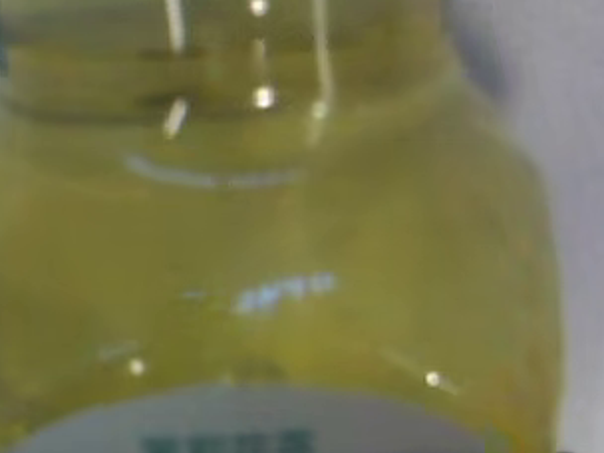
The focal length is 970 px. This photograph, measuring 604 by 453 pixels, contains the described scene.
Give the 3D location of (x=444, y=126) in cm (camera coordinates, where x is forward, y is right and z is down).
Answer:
(12.6, 1.8, -1.3)

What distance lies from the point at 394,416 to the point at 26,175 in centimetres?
6.5

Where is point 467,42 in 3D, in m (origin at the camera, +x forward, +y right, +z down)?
(0.123, 0.020, -0.023)

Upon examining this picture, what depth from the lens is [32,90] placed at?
0.121 meters

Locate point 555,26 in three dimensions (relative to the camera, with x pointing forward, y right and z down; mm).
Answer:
(123, 31, -24)

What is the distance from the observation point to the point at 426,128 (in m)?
0.126

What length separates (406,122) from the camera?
12.5 centimetres

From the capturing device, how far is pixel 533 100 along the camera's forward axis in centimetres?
12.7

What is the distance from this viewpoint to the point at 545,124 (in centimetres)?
12.9

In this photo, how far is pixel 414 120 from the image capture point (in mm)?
125

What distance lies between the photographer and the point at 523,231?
135 mm

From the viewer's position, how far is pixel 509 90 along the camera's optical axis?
127mm

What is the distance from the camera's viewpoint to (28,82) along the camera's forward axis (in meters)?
0.121
